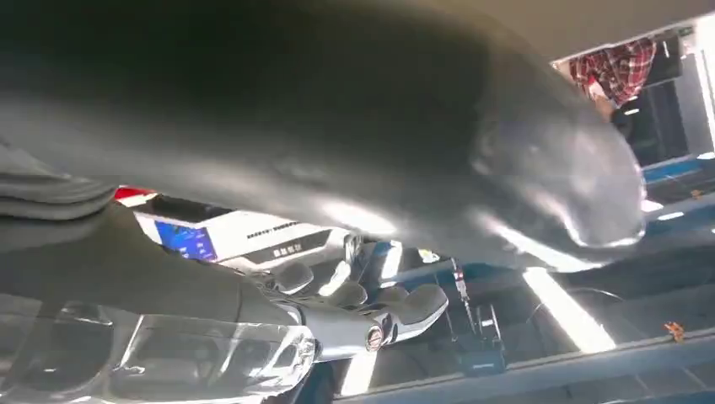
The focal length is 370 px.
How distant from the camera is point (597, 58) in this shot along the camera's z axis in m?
2.183

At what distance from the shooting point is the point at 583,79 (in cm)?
234.0
